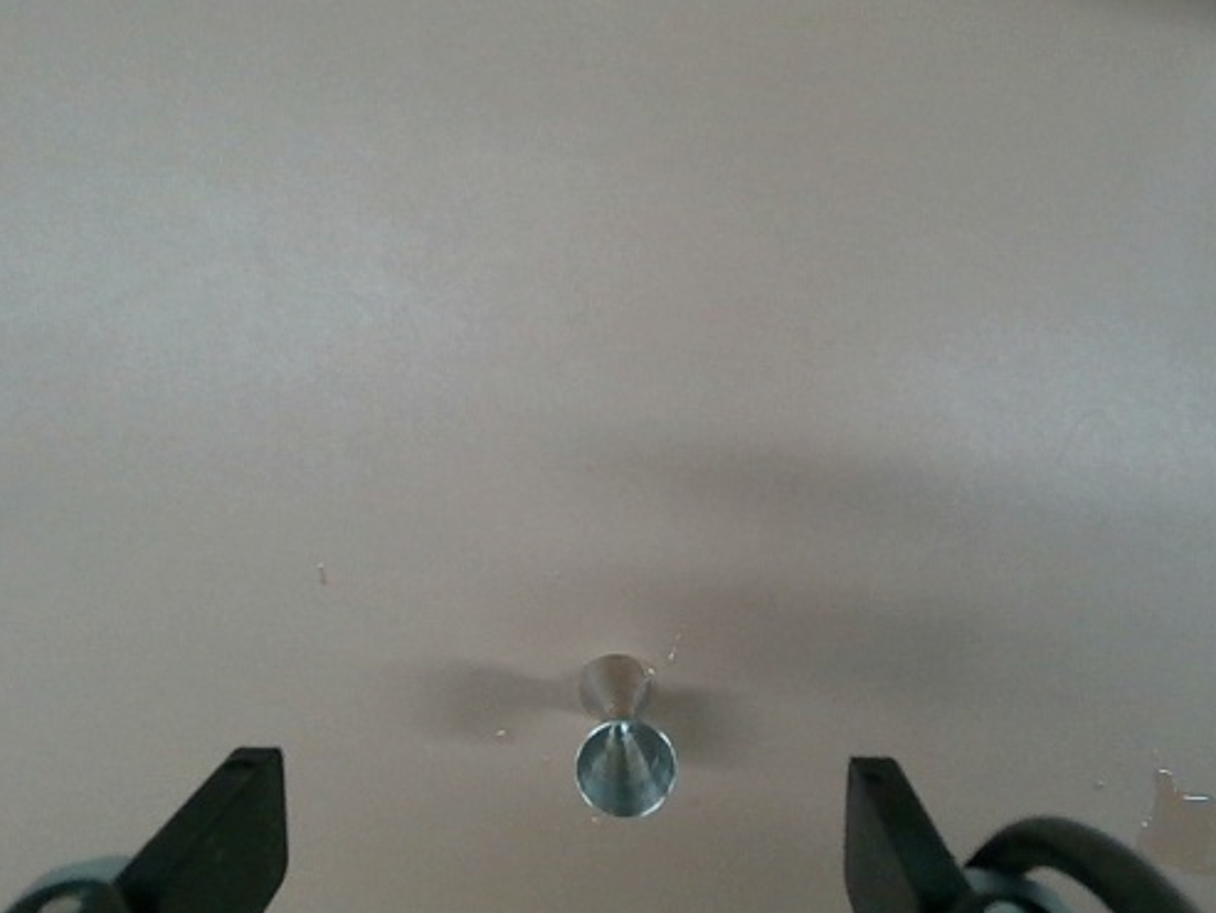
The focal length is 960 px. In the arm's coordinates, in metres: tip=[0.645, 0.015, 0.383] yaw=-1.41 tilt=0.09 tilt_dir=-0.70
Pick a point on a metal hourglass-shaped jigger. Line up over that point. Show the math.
Metal hourglass-shaped jigger: at (627, 763)
Going straight down, the gripper lands at: (563, 531)
Gap right in the picture: about 0.029 m
Gap up in the picture: about -0.105 m
Picture right, in the arm's axes = (cos(yaw), sin(yaw)) = (cos(-1.41), sin(-1.41)) = (0.160, -0.987)
Picture up, in the arm's axes = (-sin(yaw), cos(yaw)) = (0.987, 0.160)
Move = gap right * picture right + gap up * picture up = 0.029 * (0.160, -0.987) + (-0.105) * (0.987, 0.160) = (-0.099, -0.045) m
New position = tip + move = (0.645, 0.015) + (-0.099, -0.045) = (0.546, -0.030) m
Length of the move = sqrt((-0.099)^2 + (-0.045)^2) = 0.109 m
Lined up before the move (within 0.02 m)? 0.109 >= 0.02, so no
